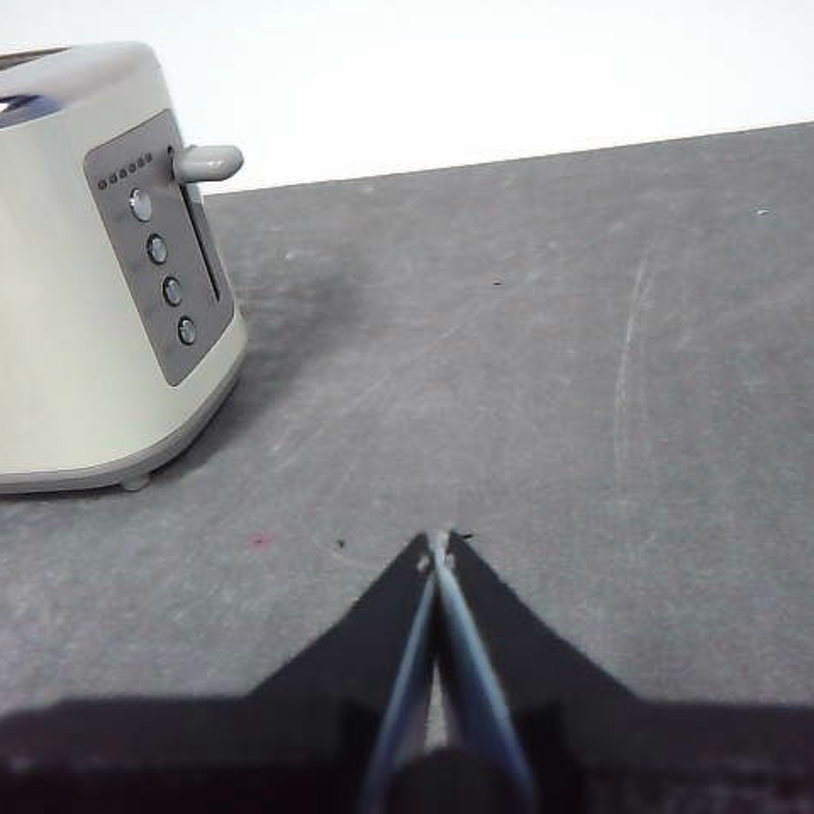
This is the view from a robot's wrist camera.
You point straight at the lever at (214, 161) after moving 10.2 cm to the left and 4.9 cm up.
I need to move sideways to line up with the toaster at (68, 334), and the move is 15.3 cm to the left.
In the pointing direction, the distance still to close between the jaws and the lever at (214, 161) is 26.4 cm.
